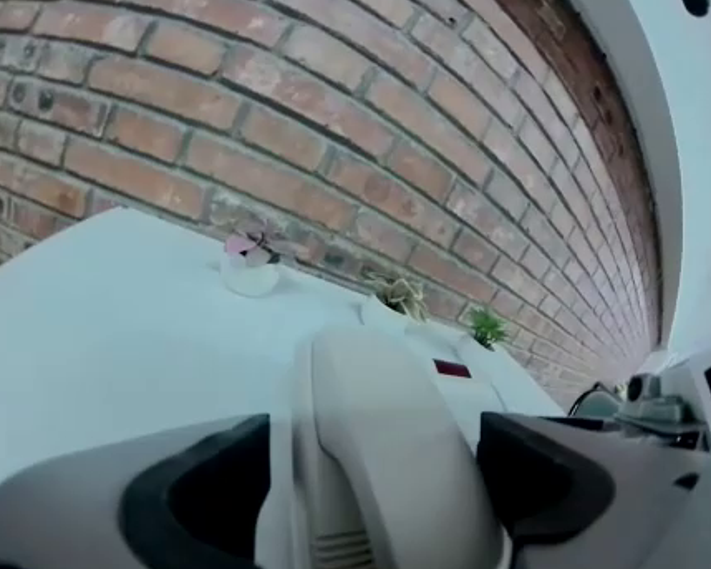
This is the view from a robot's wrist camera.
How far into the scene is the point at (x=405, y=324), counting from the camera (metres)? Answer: Estimated at 0.28 m.
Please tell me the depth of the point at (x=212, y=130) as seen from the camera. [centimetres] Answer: The depth is 26 cm.
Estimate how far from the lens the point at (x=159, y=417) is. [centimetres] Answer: Approximately 11 cm.
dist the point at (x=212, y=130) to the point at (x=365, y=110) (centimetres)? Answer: Best guess: 19 cm.
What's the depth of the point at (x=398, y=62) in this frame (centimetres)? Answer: The depth is 26 cm.
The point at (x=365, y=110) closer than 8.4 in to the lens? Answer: no
